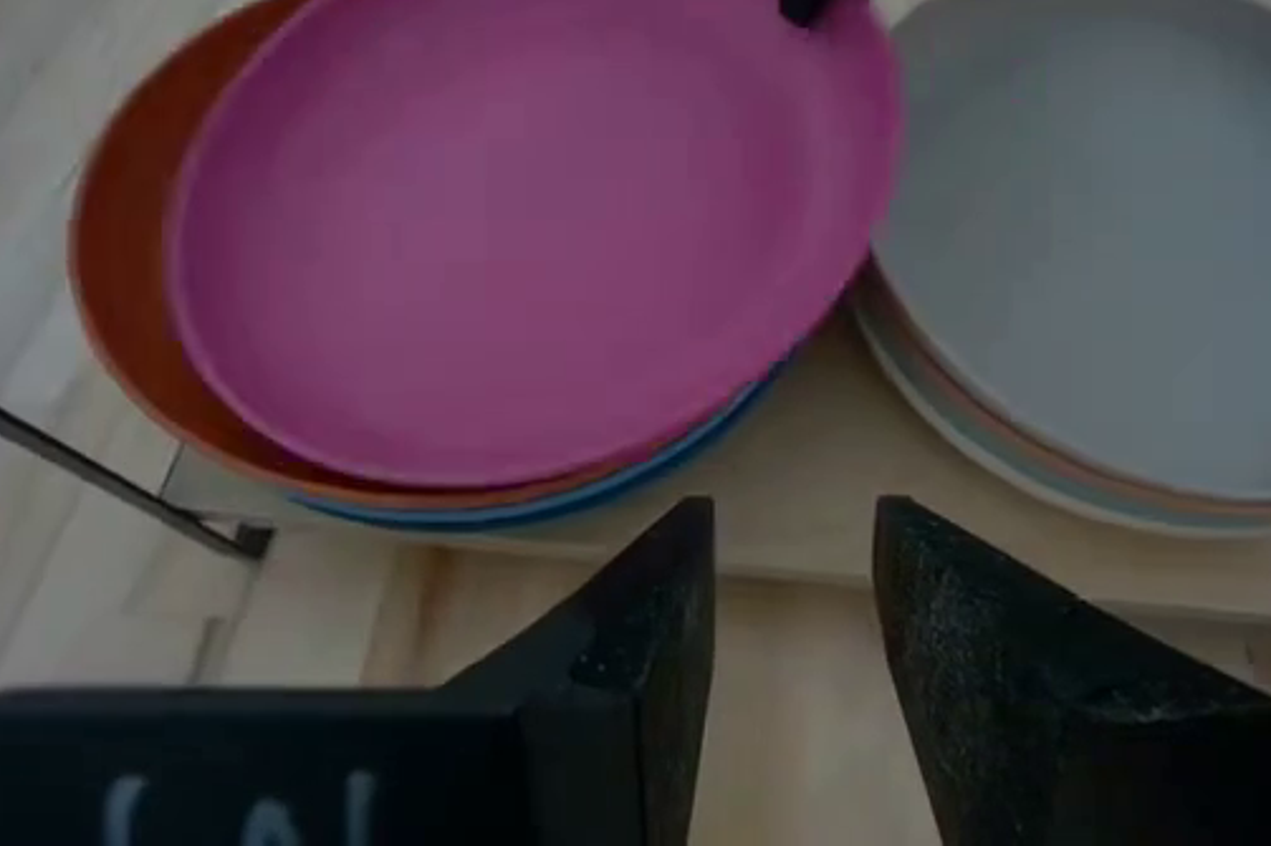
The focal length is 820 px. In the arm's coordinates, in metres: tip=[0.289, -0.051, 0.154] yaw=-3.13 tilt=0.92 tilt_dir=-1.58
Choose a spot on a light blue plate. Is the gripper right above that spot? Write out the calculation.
Light blue plate: at (506, 516)
Going straight down, the gripper lands at: (758, 750)
Error right in the image ≈ -0.062 m
Error up in the image ≈ 0.038 m
Image right, in the arm's axes = (cos(yaw), sin(yaw)) = (cos(-3.13), sin(-3.13)) = (-1.000, -0.012)
Image up, in the arm's axes = (-sin(yaw), cos(yaw)) = (0.012, -1.000)
Move = error right · image right + error up · image up = -0.062 · (-1.000, -0.012) + 0.038 · (0.012, -1.000) = (0.062, -0.037) m
New position = tip + move = (0.289, -0.051) + (0.062, -0.037) = (0.351, -0.088) m
Length of the move = √(0.062² + (-0.037)²) = 0.072 m
Lined up (within 0.02 m)? 0.072 ≥ 0.02, so no
